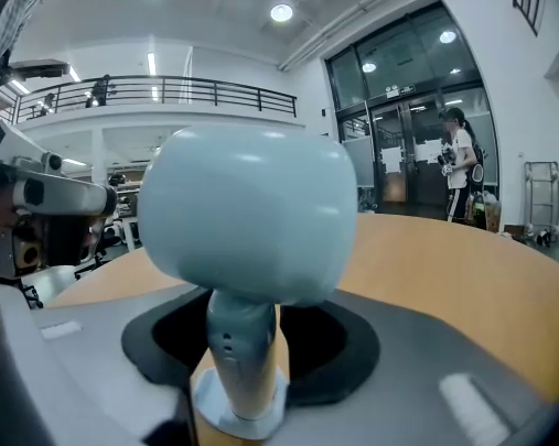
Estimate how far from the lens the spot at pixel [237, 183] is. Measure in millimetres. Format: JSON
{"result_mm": 50}
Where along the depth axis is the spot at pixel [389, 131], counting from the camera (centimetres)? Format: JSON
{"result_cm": 237.2}
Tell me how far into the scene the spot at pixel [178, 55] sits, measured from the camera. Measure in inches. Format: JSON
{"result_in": 82.9}
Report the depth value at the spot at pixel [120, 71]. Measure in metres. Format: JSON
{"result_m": 1.737}
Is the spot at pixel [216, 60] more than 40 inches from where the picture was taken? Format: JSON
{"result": true}
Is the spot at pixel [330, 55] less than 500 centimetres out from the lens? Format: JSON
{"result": true}
